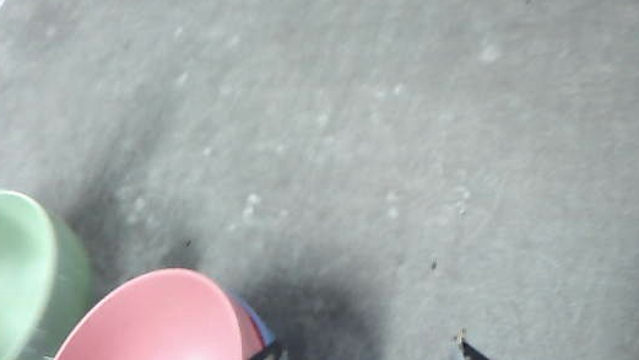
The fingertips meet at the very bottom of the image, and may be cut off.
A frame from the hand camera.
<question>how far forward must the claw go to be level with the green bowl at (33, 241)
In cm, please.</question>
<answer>~30.4 cm</answer>
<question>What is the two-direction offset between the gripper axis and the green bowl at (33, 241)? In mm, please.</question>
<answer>269 mm to the left, 86 mm down</answer>
